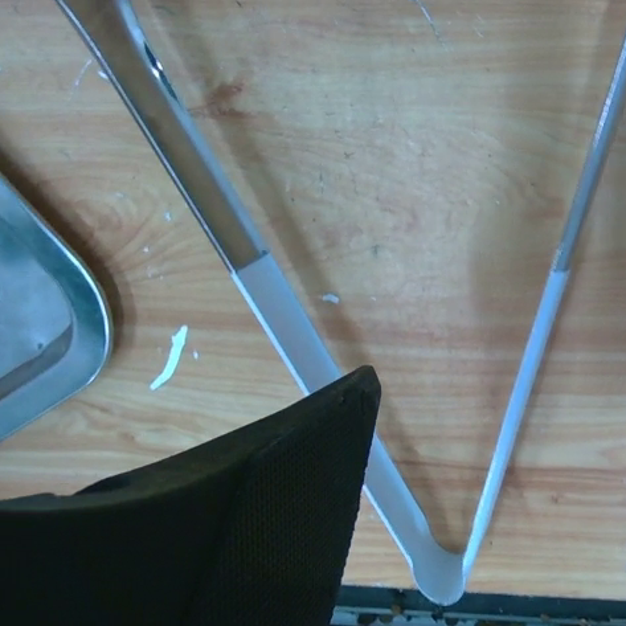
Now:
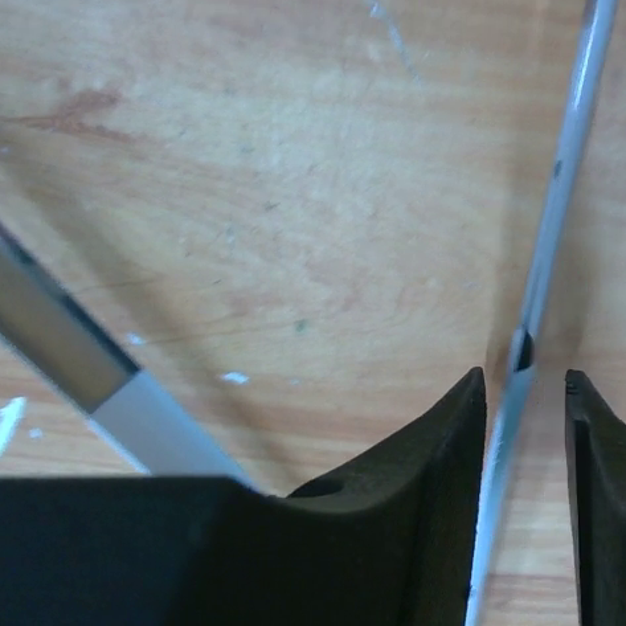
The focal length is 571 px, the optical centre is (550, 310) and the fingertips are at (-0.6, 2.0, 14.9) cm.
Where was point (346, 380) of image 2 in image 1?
[413, 293]
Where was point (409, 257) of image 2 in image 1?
[452, 184]
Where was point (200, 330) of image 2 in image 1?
[304, 260]
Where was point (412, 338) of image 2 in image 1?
[459, 251]
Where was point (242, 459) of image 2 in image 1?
[342, 367]
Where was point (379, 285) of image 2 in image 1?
[431, 209]
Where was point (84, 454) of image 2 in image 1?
[227, 371]
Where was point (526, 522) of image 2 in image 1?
[565, 415]
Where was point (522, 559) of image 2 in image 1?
[565, 452]
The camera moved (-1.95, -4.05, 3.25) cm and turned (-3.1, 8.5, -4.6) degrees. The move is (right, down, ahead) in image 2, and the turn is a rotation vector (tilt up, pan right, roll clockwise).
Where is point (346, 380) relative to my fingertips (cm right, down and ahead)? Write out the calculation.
Match in image 1: (413, 293)
Lens distortion: small
With the camera's turn undone = (413, 293) rotated by (3.1, -8.5, 4.6) degrees = (322, 245)
Shift in y = 245 − 380 = -135 px
Pixels from centre = 245 − 310 = -65 px
Depth = (focal length × move down − pixels from centre × move ahead) ÷ shift = (571 × (-4.05) − (-65) × 3.25) ÷ (-135) = (-2312.55 − (-211.25)) ÷ (-135) = -2101.3 ÷ (-135) = 15.6 cm
Right of the camera = (x − centre x) × depth ÷ focal length = (346 − 550) × 15.6 ÷ 571 = -5.6 cm
Down from the camera = (y − centre y) × depth ÷ focal length = (380 − 310) × 15.6 ÷ 571 = 1.9 cm
From the fingertips = (right, down, depth) − fingertips = (-5.6, 1.9, 15.6) − (-0.6, 2.0, 14.9) = (-5.0, -0.1, 0.7) cm
Is that point where the fingertips would close? no
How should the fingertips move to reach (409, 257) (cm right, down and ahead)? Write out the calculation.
Match in image 1: (452, 184)
Lens distortion: small
With the camera's turn undone = (452, 184) rotated by (3.1, -8.5, 4.6) degrees = (372, 134)
Shift in y = 134 − 257 = -123 px
Pixels from centre = 134 − 310 = -176 px
Depth = (focal length × move down − pixels from centre × move ahead) ÷ shift = (571 × (-4.05) − (-176) × 3.25) ÷ (-123) = (-2312.55 − (-572)) ÷ (-123) = -1740.55 ÷ (-123) = 14.2 cm
Right of the camera = (x − centre x) × depth ÷ focal length = (409 − 550) × 14.2 ÷ 571 = -3.5 cm
Down from the camera = (y − centre y) × depth ÷ focal length = (257 − 310) × 14.2 ÷ 571 = -1.3 cm
From the fingertips = (right, down, depth) − fingertips = (-3.5, -1.3, 14.2) − (-0.6, 2.0, 14.9) = (-2.9, -3.3, -0.7) cm
Is that point where the fingertips would close? no
